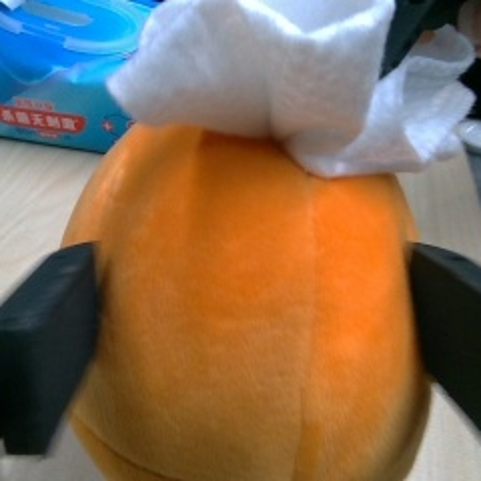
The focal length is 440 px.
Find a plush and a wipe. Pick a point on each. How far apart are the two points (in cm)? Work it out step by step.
Plush: at (255, 383), depth: about 7.0 cm
Wipe: at (245, 67), depth: about 7.5 cm
Offset across the image: about 5.3 cm
Depth offset = 7.5 - 7.0 = 0.5 cm
Straight-line distance = sqrt(offset across the image^2 + depth offset^2) = sqrt(5.3^2 + 0.5^2) = 5.3 cm
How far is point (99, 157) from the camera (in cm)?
27.5
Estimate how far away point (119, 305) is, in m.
0.081
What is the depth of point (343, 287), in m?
0.076
